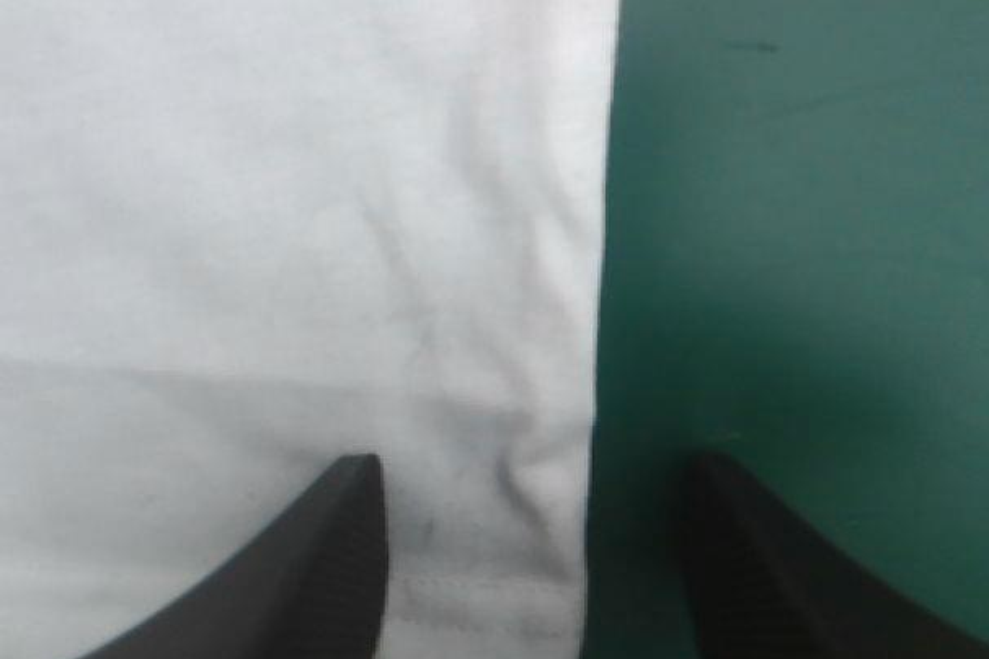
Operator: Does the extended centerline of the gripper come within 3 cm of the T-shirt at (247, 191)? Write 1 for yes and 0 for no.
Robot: 0
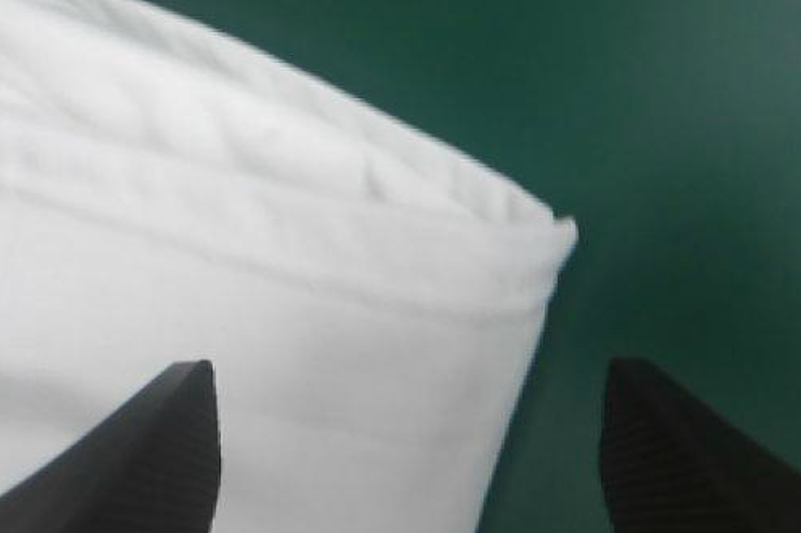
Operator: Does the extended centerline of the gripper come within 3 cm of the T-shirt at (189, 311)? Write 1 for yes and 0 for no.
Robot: 0
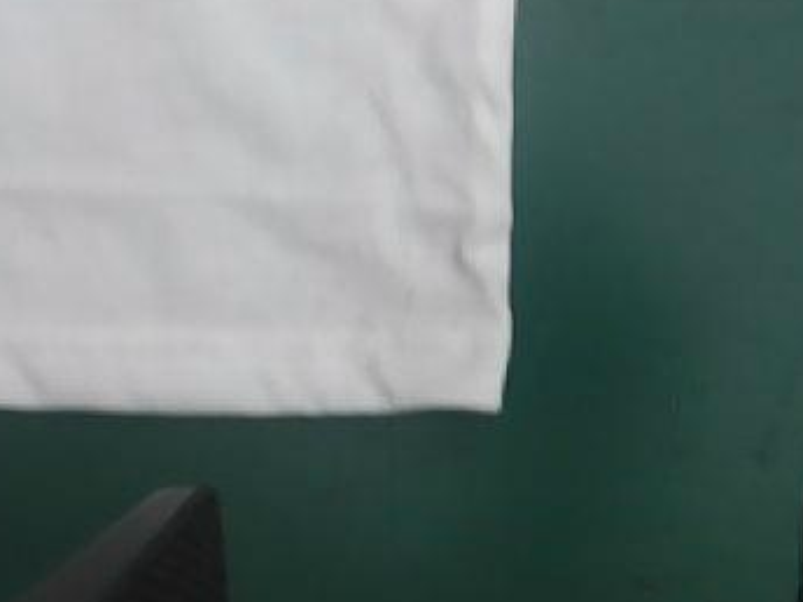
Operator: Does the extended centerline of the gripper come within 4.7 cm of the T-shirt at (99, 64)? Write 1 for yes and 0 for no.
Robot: 0
